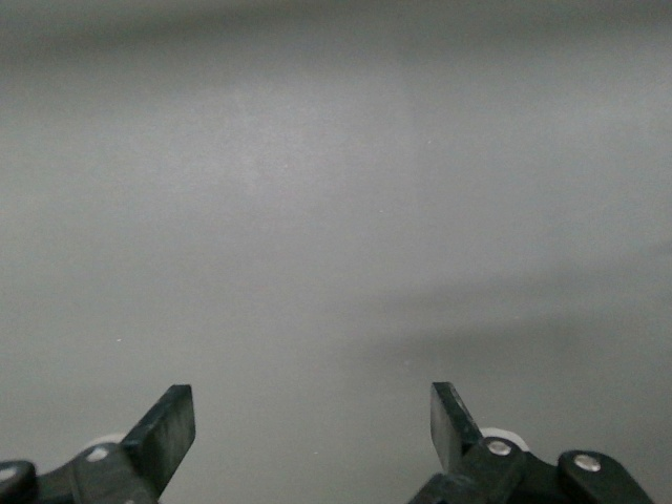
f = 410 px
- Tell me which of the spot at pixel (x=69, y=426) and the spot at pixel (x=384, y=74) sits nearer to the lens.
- The spot at pixel (x=384, y=74).
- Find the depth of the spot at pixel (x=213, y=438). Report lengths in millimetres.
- 573 millimetres.
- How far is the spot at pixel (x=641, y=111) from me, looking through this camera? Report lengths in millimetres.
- 496 millimetres.
